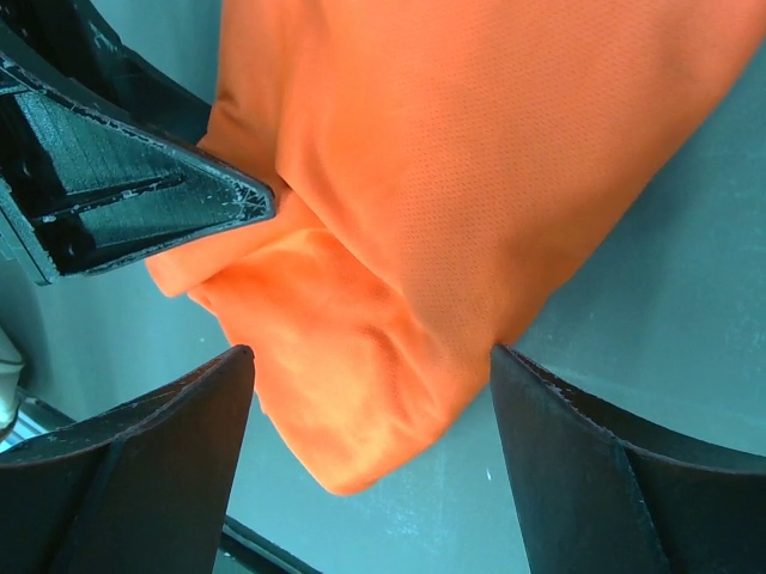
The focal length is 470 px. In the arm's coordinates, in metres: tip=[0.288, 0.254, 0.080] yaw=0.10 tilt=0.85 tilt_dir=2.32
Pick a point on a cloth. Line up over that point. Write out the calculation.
Cloth: pixel (450, 150)
Where the gripper would land: (408, 335)
Gap right in the picture ≈ 0.014 m
Gap up in the picture ≈ 0.063 m
Picture right, in the arm's axes = (cos(yaw), sin(yaw)) = (cos(0.10), sin(0.10)) = (0.995, 0.100)
Picture up, in the arm's axes = (-sin(yaw), cos(yaw)) = (-0.100, 0.995)
Move = gap right · picture right + gap up · picture up = 0.014 · (0.995, 0.100) + 0.063 · (-0.100, 0.995) = (0.008, 0.064) m
New position = tip + move = (0.288, 0.254) + (0.008, 0.064) = (0.296, 0.318) m
Distance to move = √(0.008² + 0.064²) = 0.064 m
Lined up to begin with (within 0.02 m)? 0.064 ≥ 0.02, so no
